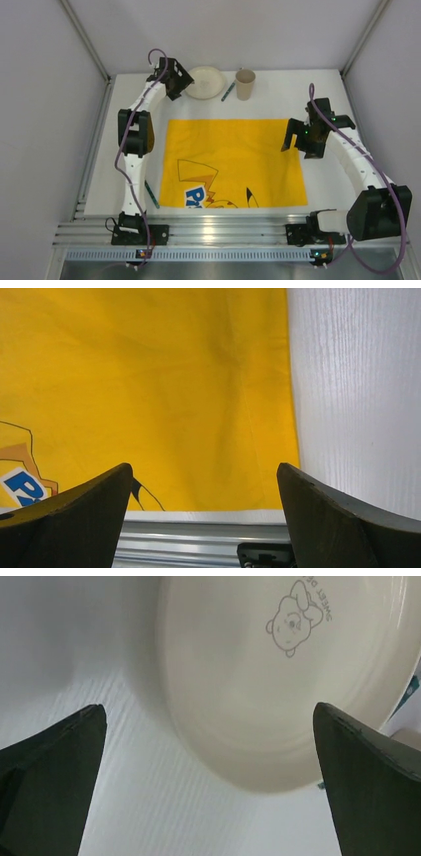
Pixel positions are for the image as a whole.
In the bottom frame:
fingertip advance needed to reach the plate located at (299, 612) (inches): 3
the plate located at (299, 612) lateral position vs fingertips (inches): right by 2
